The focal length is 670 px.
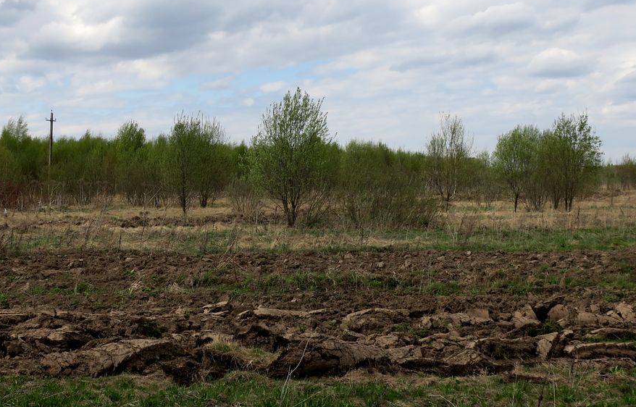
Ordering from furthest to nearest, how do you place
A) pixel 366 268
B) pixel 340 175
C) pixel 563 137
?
pixel 563 137
pixel 340 175
pixel 366 268

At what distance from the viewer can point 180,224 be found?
26.3m

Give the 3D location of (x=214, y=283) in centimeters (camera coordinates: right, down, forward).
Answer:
(-197, 151, 1268)

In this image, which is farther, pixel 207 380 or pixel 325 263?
pixel 325 263

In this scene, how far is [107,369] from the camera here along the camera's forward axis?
6945 mm

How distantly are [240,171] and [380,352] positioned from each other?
27.7m

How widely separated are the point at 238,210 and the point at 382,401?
27.0 m

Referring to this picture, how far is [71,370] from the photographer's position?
689 cm

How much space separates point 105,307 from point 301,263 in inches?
213

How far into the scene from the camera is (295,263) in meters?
14.7

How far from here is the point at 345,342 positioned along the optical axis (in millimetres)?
8091

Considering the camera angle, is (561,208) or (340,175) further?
(561,208)

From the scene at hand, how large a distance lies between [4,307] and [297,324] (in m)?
4.66

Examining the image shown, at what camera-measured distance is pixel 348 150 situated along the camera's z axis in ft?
143

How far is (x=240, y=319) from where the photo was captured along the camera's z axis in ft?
31.5

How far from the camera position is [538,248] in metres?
18.1

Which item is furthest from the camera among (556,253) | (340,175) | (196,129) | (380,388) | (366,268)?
(196,129)

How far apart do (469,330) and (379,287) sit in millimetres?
3256

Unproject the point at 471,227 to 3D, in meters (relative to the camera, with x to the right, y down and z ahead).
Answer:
(4.85, 0.74, 22.31)

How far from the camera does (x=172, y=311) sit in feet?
33.2

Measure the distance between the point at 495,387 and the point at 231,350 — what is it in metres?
2.87

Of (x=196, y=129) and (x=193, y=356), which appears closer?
(x=193, y=356)

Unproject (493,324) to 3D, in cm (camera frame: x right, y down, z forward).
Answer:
(241, 167, 985)
